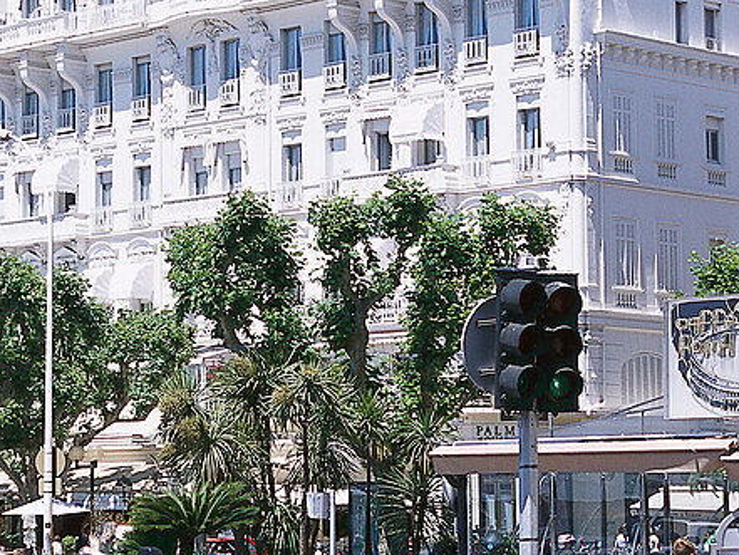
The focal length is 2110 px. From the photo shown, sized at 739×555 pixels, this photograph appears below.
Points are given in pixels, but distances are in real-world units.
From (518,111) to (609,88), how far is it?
2822 millimetres

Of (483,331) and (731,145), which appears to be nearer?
(483,331)

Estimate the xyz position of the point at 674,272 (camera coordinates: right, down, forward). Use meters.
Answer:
(9.47, -0.16, 65.69)

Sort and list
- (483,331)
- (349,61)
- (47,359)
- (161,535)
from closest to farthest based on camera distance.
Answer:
(483,331), (161,535), (47,359), (349,61)

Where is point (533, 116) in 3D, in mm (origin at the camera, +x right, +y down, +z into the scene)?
(4996, -4899, 64298)

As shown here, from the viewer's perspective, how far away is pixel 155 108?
73.1 metres

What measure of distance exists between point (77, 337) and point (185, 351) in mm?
3228

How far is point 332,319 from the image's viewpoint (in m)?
54.9

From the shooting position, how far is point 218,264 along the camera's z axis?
2182 inches

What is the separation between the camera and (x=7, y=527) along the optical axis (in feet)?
213

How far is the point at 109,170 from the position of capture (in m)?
74.7

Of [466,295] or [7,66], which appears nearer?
[466,295]

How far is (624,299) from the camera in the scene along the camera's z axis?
209ft

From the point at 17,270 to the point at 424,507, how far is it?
18740 millimetres

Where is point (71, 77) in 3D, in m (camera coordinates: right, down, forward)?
(-10.78, -7.21, 75.93)

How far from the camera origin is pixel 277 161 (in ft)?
227

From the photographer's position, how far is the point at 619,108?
64.4 meters

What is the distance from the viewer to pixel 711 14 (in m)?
68.3

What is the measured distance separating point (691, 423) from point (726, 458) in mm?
4822

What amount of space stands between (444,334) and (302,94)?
17176mm

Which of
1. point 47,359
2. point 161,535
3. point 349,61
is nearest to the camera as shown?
point 161,535

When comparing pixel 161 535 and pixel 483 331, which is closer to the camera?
pixel 483 331

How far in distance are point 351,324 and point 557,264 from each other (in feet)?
33.7
